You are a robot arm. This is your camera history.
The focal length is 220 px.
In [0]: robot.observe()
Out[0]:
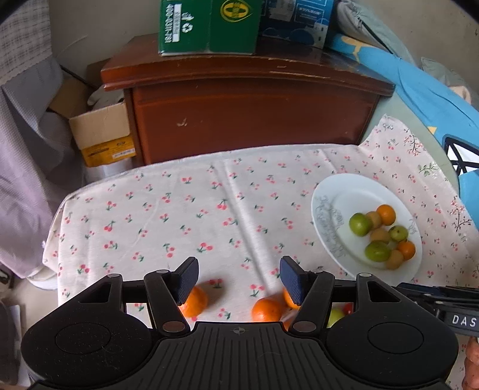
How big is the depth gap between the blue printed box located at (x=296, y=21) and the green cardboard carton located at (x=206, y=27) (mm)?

182

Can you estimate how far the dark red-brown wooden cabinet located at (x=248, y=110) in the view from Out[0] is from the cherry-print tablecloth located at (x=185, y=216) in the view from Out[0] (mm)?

174

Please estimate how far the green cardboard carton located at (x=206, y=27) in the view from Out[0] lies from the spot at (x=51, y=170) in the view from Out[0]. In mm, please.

392

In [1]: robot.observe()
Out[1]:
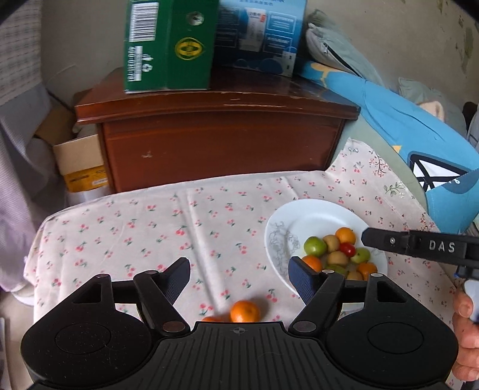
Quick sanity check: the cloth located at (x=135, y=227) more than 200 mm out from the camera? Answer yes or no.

Yes

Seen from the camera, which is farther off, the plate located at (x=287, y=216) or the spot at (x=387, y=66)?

spot at (x=387, y=66)

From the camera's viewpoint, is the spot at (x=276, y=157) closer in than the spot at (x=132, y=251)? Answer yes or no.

No

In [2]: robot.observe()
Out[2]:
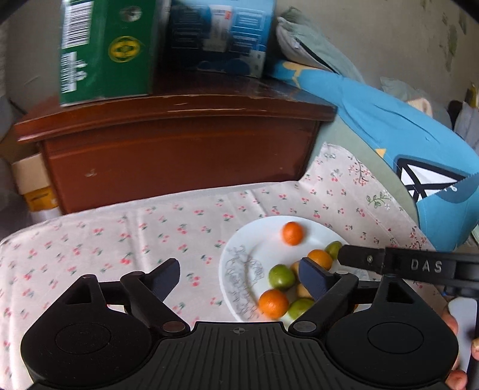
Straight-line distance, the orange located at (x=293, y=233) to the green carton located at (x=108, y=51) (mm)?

321

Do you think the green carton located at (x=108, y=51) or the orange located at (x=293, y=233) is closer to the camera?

green carton

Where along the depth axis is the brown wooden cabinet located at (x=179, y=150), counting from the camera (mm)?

295

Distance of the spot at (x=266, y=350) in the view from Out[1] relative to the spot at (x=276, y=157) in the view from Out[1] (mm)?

392

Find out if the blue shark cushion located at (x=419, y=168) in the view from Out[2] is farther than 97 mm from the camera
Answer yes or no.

Yes

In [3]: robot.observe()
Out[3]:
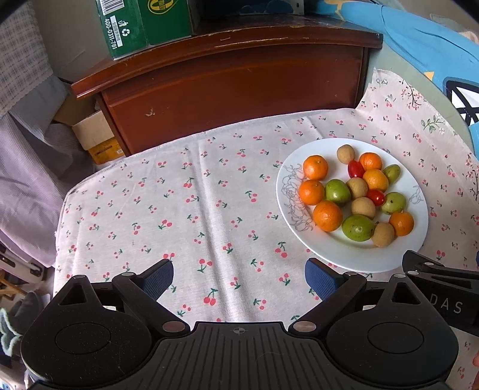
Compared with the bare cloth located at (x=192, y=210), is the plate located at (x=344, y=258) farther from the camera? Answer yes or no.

No

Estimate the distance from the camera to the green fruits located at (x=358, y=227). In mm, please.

201

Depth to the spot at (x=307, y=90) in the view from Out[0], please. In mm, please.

299

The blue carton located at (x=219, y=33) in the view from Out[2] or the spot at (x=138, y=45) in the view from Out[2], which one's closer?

spot at (x=138, y=45) in the view from Out[2]

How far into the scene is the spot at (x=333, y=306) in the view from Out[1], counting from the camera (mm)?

70

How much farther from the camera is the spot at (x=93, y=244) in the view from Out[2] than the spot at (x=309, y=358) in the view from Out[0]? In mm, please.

204

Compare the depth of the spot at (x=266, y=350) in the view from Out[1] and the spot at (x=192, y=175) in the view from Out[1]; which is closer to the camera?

spot at (x=266, y=350) in the view from Out[1]

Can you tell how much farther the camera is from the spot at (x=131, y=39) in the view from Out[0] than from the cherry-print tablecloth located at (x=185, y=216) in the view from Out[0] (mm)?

79

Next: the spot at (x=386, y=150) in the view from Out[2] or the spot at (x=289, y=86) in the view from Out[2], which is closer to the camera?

spot at (x=386, y=150) in the view from Out[2]

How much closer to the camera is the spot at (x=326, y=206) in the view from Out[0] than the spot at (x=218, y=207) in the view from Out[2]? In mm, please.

48

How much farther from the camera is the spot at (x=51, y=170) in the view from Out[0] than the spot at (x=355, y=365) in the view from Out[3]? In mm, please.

287

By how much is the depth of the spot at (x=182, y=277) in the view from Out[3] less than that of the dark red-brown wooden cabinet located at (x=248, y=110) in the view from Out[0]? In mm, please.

85

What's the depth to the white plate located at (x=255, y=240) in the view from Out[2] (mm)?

297

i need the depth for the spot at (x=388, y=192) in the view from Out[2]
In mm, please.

280

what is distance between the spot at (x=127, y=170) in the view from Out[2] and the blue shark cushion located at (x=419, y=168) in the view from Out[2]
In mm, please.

406

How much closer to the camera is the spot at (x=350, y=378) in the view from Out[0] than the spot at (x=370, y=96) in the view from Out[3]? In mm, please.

282

